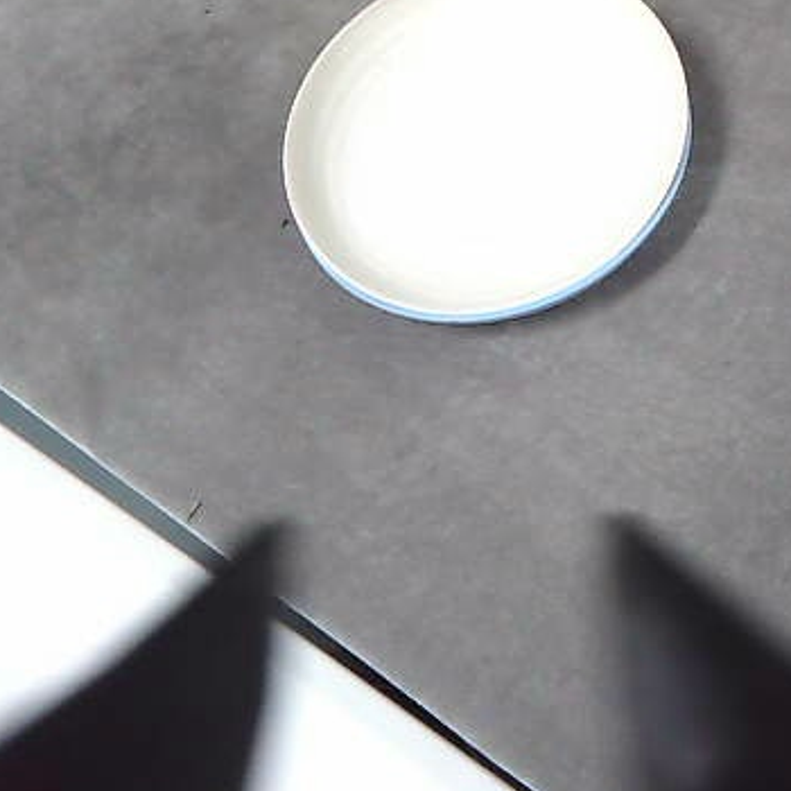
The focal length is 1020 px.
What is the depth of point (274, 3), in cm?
62.2
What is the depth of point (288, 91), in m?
0.58
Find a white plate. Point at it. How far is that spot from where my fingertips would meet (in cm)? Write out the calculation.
Where the fingertips would meet: pixel (449, 548), depth ≈ 12.3 cm
White plate: pixel (487, 125), depth ≈ 52.3 cm
Forward = object depth - fingertip depth = 52.3 - 12.3 = 40.0 cm
Right of the fingertips ≈ 2.3 cm
Down from the fingertips ≈ -12.2 cm
Straight-line distance = sqrt(forward^2 + right^2 + down^2) = sqrt(40.0^2 + 2.3^2 + (-12.2)^2) = 41.9 cm
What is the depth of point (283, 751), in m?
0.41
